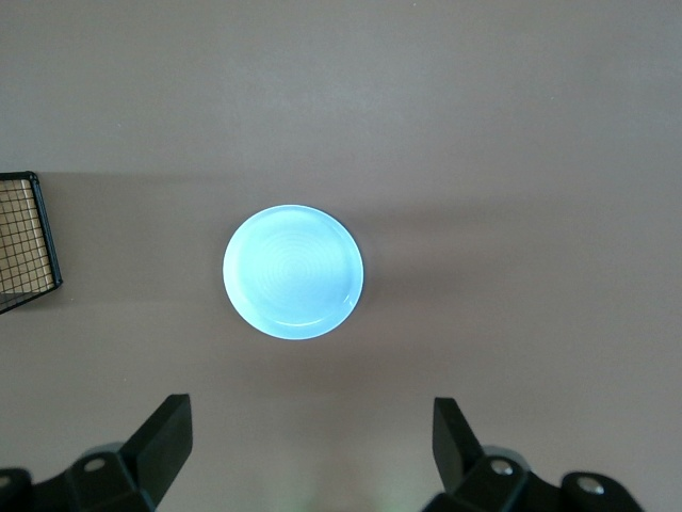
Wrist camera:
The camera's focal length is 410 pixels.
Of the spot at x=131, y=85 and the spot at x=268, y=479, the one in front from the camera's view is the spot at x=131, y=85.
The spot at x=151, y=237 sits 0.556 m from the camera.
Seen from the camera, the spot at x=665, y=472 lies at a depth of 0.630 m.
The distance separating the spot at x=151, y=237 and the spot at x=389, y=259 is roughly 0.323 m.
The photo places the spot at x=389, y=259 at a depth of 0.557 m.
